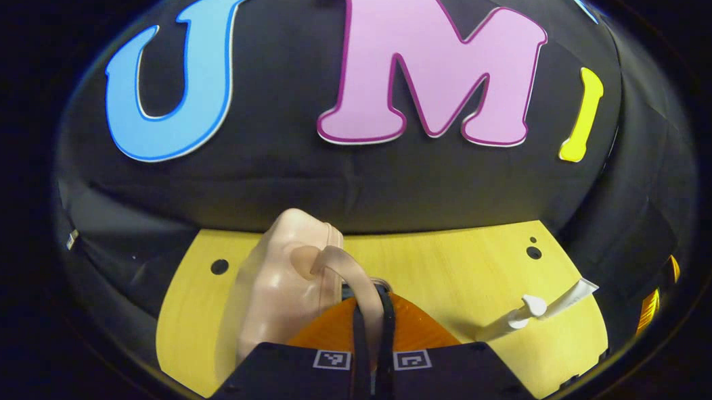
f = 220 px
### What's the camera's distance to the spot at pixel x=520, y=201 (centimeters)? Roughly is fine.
About 46 centimeters.

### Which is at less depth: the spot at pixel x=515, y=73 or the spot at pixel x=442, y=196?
The spot at pixel x=515, y=73, it seems.

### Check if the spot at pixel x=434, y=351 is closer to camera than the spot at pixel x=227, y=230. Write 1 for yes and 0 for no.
1

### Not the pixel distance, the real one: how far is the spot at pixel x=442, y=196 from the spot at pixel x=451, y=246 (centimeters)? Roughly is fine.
Approximately 21 centimeters.

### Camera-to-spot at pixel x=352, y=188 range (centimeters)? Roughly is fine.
Roughly 37 centimeters.

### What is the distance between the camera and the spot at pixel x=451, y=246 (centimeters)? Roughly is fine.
53 centimeters, roughly.

